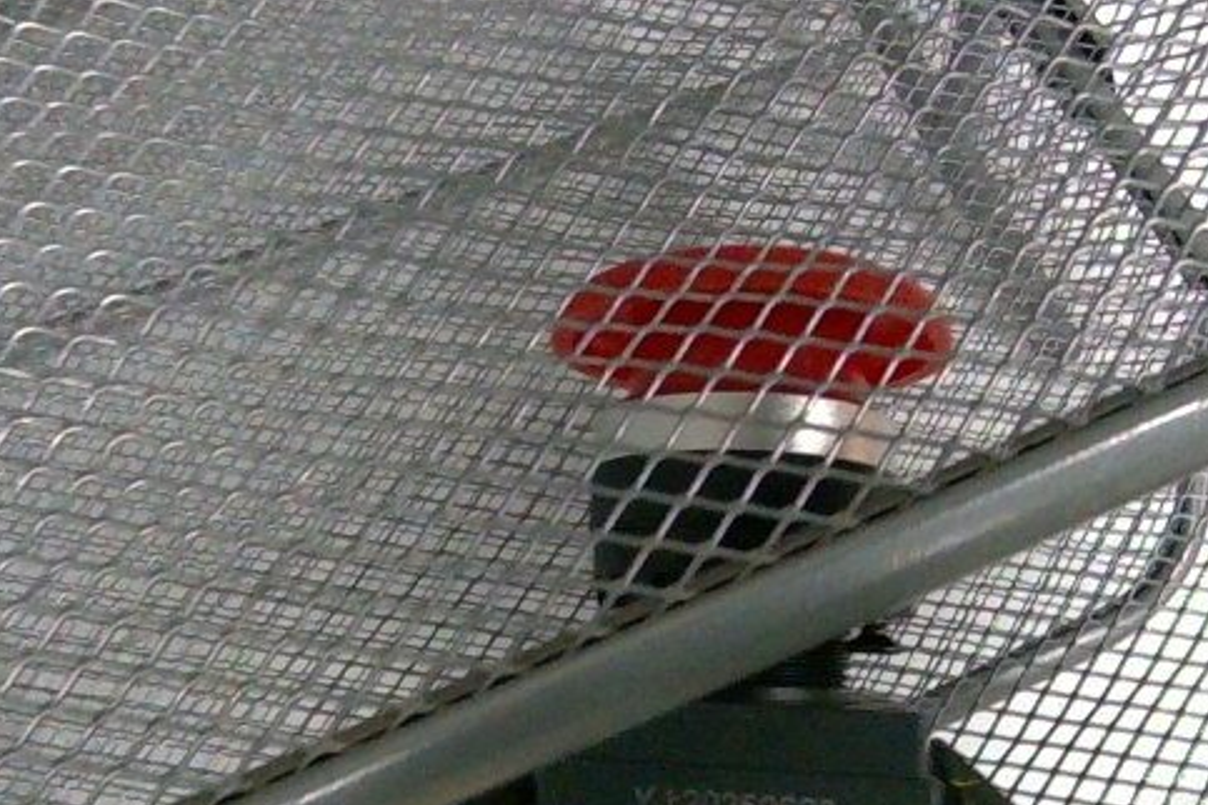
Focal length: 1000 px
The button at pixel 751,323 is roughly 1.3 centimeters across.
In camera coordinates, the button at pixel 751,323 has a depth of 8.7 centimeters.
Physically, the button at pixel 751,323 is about 3.3 centimeters in length.
